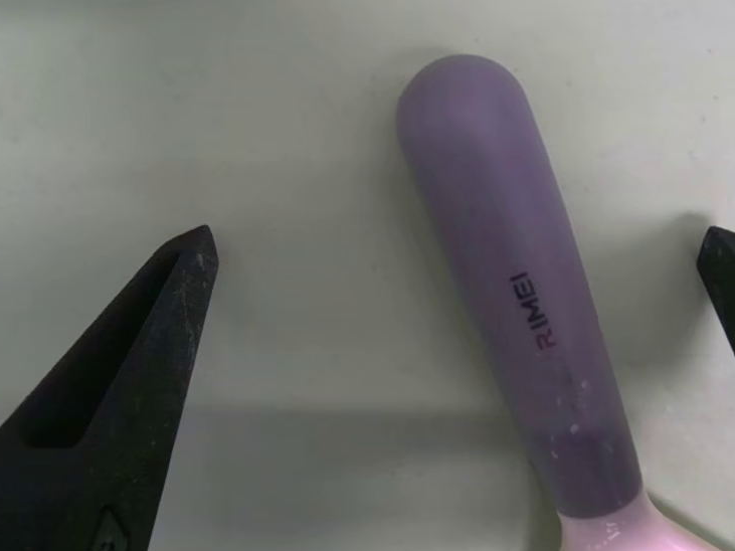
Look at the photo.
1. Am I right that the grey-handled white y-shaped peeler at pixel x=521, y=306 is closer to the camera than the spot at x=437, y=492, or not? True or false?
true
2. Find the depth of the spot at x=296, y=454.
5.2 inches
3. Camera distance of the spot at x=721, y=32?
4.8 inches
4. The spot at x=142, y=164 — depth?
5.1 inches
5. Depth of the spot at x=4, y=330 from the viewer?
5.3 inches
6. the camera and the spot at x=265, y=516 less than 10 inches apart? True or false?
true
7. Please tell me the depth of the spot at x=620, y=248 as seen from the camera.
5.0 inches
